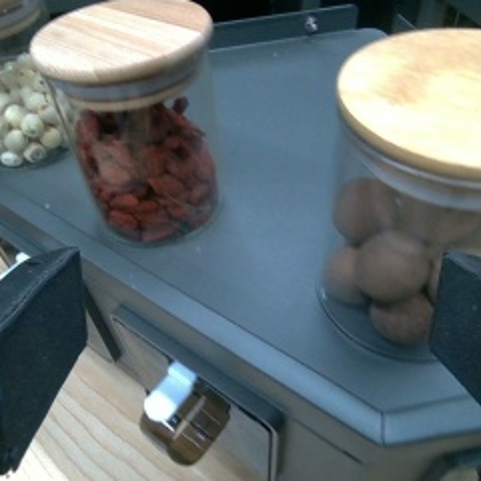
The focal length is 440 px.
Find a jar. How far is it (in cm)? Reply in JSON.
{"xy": [119, 53], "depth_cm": 15.3}
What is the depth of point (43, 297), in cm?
7.8
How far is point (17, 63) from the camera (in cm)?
22.6
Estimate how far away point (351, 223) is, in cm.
13.1
